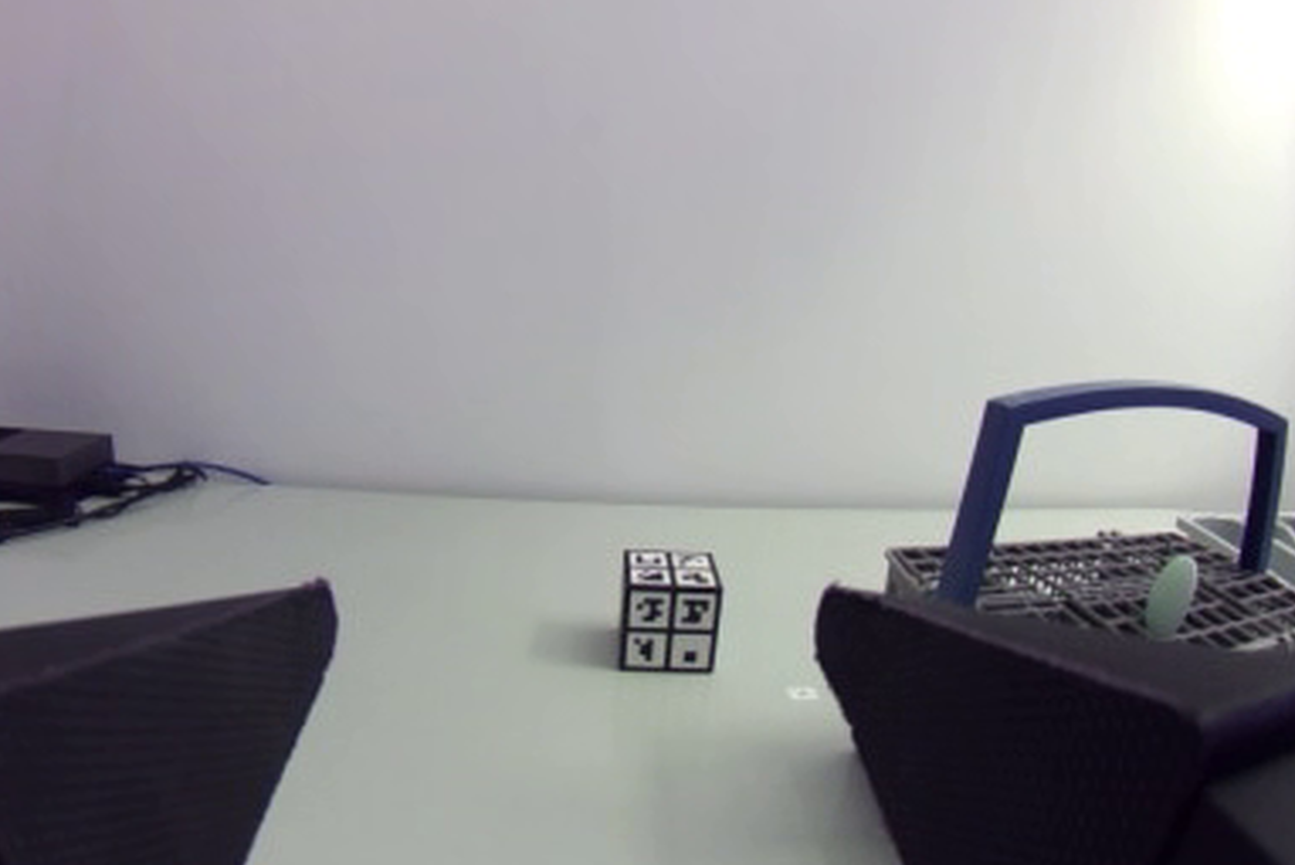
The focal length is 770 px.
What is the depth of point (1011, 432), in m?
0.264
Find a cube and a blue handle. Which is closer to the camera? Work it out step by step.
Cube: pixel (669, 581), depth: about 45.6 cm
Blue handle: pixel (1018, 412), depth: about 26.3 cm
Compare the depths: 26.3 < 45.6
Closer: blue handle
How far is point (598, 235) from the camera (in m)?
0.762
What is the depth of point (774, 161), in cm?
74.4
